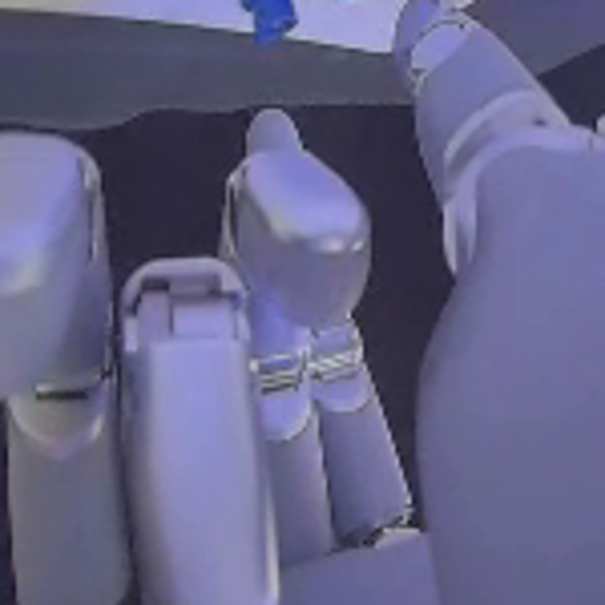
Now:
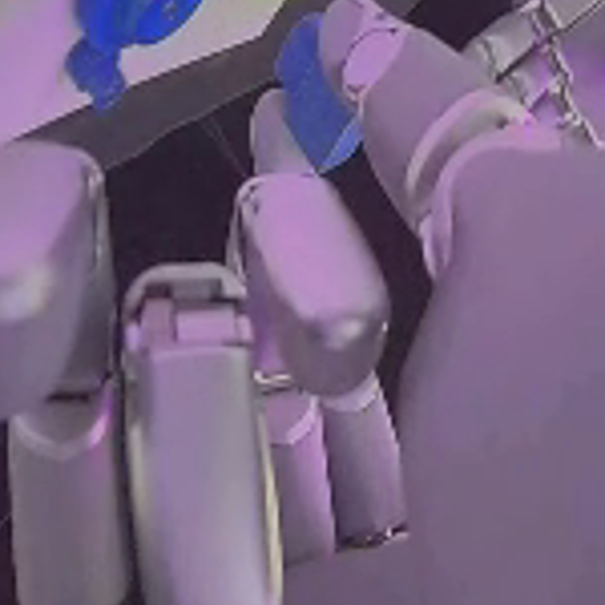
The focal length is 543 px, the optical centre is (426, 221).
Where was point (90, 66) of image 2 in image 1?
out of view
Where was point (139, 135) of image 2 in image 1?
[238, 91]
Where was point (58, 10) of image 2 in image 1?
out of view
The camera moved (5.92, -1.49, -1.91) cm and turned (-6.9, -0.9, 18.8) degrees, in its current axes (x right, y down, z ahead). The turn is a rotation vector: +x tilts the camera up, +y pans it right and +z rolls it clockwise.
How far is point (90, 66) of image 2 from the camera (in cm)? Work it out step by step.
Match in image 1: out of view, so can't triangulate
Estimated depth ~ 18.5 cm
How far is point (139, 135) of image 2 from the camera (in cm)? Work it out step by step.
Match in image 1: (238, 91)
Lens distortion: too large to triangulate
Estimated depth ~ 32.4 cm
